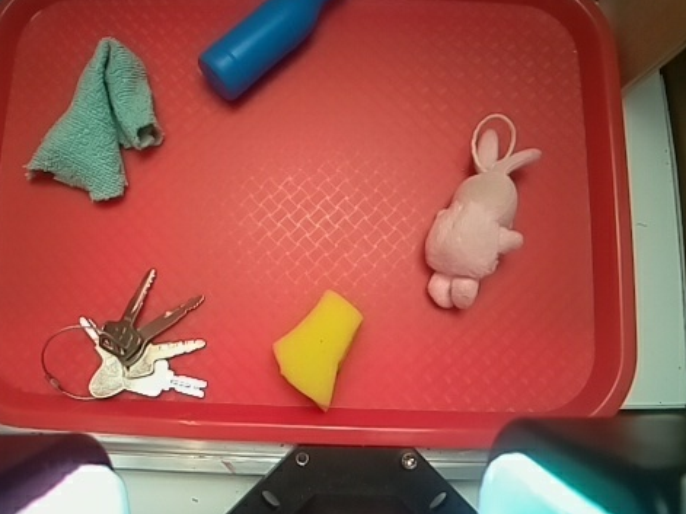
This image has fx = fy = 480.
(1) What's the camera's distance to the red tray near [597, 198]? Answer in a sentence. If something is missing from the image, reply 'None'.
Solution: The depth is 33.0 cm.
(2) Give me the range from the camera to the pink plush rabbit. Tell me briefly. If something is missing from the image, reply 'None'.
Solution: 29.5 cm or so.
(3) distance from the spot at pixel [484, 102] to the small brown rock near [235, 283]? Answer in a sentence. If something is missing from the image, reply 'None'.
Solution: None
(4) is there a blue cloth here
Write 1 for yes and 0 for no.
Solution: 1
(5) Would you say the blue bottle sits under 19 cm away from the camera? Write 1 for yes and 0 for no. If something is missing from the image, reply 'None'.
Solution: 0
